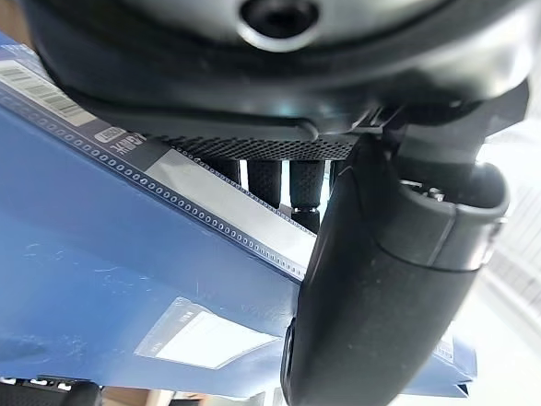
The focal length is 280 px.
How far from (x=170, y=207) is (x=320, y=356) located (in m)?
0.06

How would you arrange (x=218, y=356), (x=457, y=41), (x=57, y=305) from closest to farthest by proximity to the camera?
(x=457, y=41)
(x=57, y=305)
(x=218, y=356)

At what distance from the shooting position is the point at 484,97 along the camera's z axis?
5.0cm

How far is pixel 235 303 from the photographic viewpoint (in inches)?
4.37

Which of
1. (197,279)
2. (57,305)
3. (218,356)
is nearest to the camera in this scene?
(197,279)

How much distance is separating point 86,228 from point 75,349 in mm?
104

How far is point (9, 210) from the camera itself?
0.10 meters

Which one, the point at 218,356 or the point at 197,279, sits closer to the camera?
the point at 197,279

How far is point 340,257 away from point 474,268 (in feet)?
0.10

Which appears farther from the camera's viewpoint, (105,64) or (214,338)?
(214,338)

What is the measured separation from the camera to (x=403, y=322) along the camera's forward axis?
63 millimetres

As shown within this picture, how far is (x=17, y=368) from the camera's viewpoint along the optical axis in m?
0.16

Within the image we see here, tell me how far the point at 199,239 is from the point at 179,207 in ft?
0.04

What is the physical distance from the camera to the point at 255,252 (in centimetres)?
9.4

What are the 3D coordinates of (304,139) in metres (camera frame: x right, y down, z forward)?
(0.008, -0.015, 0.065)

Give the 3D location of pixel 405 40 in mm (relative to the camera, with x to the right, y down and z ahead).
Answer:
(22, -26, 45)

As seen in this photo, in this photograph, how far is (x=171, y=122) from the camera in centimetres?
6.3

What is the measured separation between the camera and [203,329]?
14.4 cm

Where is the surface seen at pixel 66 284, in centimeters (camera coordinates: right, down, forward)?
(-8.2, 3.3, 11.9)

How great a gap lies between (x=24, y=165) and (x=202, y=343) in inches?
4.66

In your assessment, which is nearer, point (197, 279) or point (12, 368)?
point (197, 279)

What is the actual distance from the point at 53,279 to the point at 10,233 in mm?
25

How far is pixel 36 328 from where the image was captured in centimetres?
14.5
